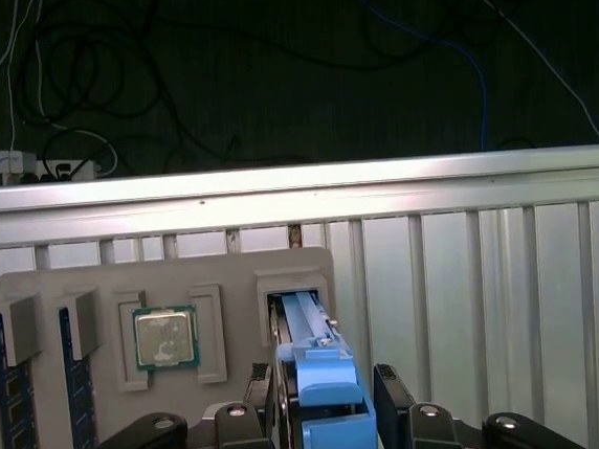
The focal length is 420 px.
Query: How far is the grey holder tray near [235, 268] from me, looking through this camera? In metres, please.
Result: 0.26 m
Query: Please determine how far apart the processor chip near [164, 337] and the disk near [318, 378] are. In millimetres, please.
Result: 151 mm
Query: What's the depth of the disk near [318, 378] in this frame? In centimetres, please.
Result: 12 cm
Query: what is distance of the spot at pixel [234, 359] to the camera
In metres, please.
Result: 0.26 m
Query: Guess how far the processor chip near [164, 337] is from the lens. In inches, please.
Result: 10 in
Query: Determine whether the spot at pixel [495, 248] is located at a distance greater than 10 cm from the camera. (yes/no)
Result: Yes
